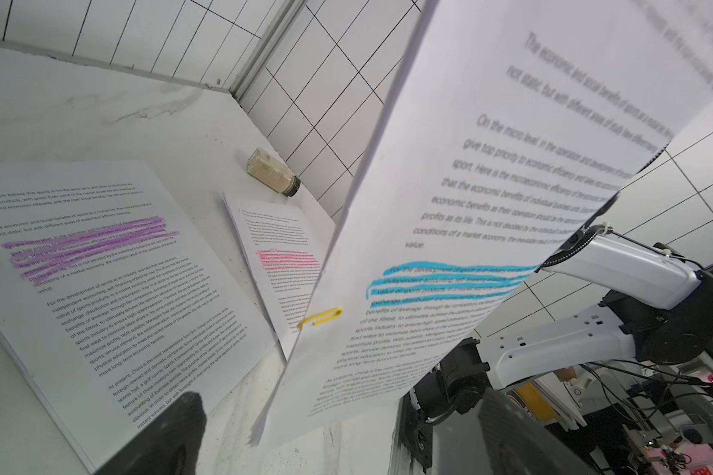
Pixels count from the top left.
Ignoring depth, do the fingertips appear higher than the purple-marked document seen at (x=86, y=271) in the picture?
No.

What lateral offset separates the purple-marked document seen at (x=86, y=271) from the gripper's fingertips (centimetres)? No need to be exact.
24 cm to the left, more or less.

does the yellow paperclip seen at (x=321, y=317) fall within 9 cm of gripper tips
Yes

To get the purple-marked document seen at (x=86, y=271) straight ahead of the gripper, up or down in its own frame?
Move down.

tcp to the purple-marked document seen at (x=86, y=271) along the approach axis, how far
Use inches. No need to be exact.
Still 7 in.

